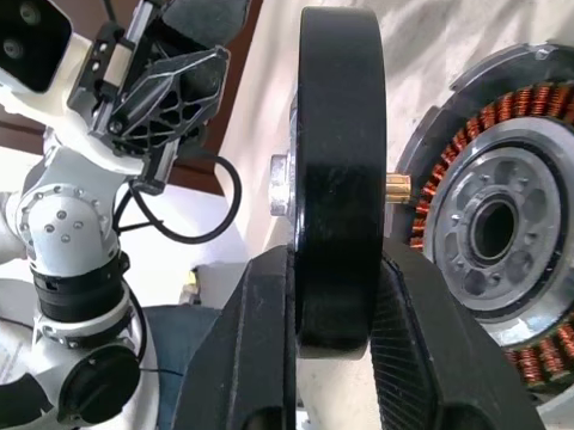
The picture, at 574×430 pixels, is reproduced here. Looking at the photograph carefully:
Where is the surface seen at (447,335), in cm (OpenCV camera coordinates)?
(2.2, 1.7, 6.5)

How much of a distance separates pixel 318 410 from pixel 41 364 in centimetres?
20.0

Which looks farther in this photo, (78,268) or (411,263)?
(78,268)

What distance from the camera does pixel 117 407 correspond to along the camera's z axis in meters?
0.341

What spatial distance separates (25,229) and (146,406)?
606mm

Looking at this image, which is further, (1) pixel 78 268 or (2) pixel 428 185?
(1) pixel 78 268

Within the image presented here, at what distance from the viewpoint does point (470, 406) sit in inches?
2.26

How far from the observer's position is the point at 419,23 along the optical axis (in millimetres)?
248

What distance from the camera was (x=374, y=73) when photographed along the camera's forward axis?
0.086m

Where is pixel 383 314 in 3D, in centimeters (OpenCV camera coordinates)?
(1.6, 1.7, 7.9)

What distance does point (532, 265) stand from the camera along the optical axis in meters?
0.120

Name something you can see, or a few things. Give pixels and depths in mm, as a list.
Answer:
- motor housing (531, 244): 122 mm

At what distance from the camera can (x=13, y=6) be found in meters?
0.186

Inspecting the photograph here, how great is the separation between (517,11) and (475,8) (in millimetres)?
31

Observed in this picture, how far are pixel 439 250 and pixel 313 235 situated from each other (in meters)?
0.093

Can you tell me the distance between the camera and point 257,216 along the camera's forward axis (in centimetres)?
42.0

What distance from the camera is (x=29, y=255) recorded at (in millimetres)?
292

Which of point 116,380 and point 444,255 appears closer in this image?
point 444,255
